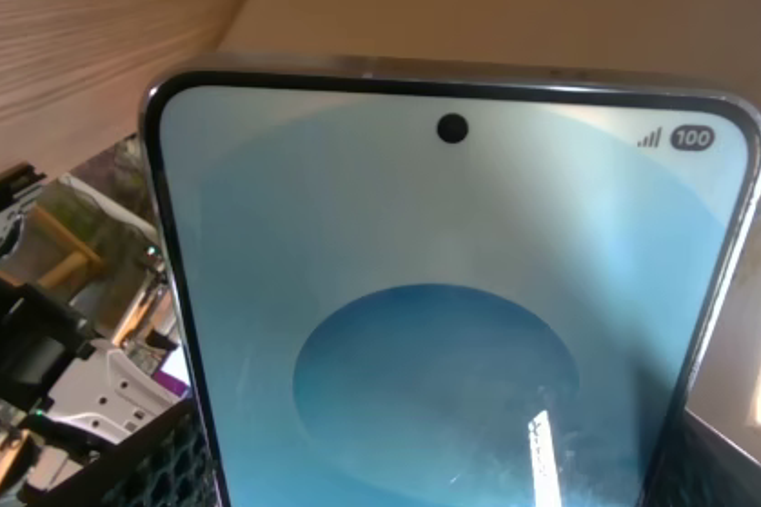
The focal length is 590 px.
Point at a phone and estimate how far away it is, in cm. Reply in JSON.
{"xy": [456, 228], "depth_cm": 7.2}
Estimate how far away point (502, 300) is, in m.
0.077
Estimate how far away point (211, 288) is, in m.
0.077
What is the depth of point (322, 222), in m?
0.072
